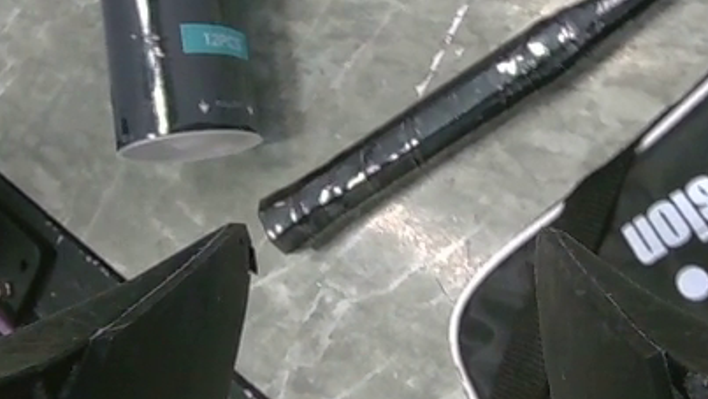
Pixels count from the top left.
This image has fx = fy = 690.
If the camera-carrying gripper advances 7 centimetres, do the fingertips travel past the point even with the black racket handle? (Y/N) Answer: N.
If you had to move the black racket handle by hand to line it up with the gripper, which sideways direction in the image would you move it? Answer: Right.
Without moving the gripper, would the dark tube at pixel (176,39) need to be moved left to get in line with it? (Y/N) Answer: N.
